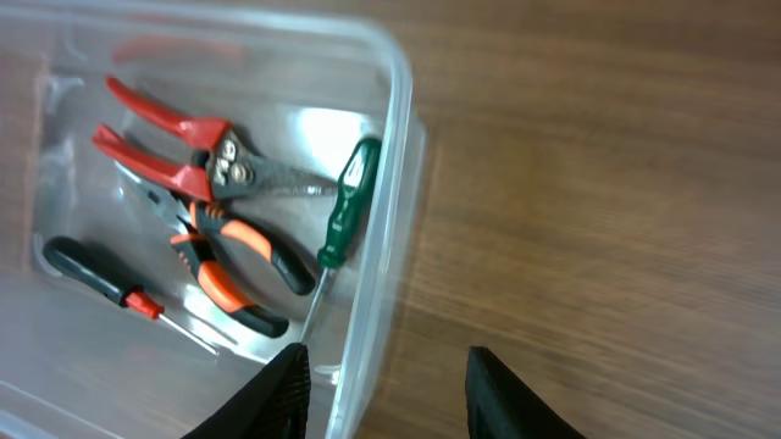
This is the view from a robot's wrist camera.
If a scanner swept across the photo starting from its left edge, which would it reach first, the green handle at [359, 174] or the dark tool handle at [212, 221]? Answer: The dark tool handle.
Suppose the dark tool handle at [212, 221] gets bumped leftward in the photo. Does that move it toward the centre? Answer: No.
